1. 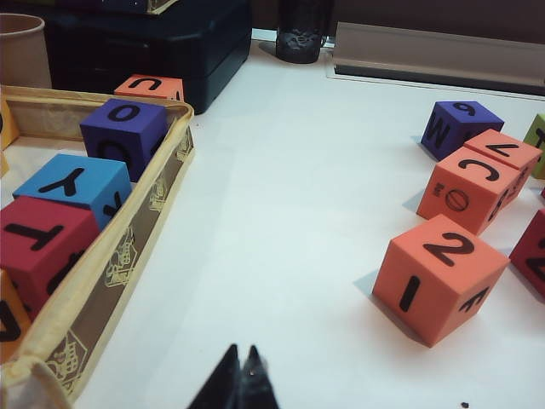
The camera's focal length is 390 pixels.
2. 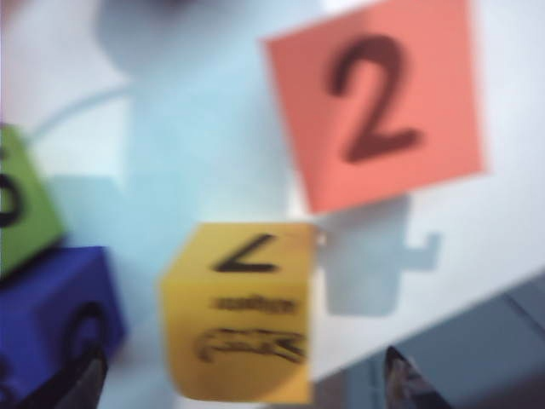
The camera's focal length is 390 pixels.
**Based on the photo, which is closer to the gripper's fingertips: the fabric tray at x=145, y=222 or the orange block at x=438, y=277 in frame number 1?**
the orange block

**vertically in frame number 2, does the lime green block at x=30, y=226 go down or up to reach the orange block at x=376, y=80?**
up

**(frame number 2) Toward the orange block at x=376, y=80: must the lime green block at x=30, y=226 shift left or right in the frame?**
right

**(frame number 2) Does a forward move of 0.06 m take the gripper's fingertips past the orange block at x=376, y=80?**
yes

